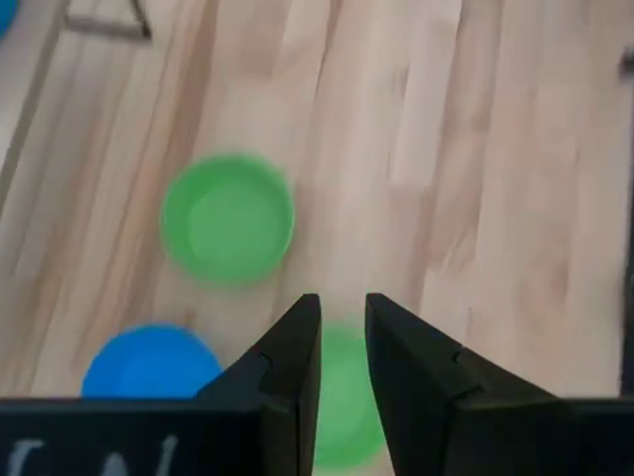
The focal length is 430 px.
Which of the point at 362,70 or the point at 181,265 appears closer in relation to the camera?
the point at 181,265

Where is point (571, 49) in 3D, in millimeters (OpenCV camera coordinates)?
(278, -206, 473)

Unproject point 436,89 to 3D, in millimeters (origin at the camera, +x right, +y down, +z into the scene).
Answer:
(127, -158, 457)

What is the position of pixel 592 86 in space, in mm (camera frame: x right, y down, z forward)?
(296, -163, 465)

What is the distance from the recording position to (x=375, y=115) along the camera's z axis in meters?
0.449

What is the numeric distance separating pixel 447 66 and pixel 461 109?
5.0cm

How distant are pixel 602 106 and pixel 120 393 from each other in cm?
56.5

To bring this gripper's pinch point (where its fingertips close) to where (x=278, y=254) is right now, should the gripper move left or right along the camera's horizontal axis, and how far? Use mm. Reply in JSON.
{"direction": "left", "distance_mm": 43}

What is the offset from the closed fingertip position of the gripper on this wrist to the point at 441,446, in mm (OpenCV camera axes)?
(10, 9, -49)

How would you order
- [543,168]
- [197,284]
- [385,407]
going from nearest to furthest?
[385,407] < [197,284] < [543,168]

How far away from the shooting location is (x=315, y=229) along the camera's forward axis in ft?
1.388

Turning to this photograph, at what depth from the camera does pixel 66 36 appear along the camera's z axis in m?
0.454

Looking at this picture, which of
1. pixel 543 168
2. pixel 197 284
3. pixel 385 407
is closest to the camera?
pixel 385 407

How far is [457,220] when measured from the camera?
43.0cm

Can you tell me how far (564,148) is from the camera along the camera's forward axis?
0.450 meters

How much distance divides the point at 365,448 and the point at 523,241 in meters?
0.250

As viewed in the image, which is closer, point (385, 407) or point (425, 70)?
point (385, 407)

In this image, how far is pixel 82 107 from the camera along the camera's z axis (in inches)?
17.26

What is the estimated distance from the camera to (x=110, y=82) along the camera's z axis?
17.52 inches

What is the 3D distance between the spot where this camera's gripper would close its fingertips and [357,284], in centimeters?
30.7

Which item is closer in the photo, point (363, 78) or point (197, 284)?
point (197, 284)

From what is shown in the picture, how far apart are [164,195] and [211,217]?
0.056 meters

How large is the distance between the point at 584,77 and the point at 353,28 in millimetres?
255

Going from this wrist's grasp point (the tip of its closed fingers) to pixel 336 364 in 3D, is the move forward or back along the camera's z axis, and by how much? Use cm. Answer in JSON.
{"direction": "forward", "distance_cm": 28.5}

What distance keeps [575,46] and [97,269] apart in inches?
21.85

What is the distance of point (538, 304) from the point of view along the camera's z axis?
0.417 metres

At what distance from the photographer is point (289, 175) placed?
433mm
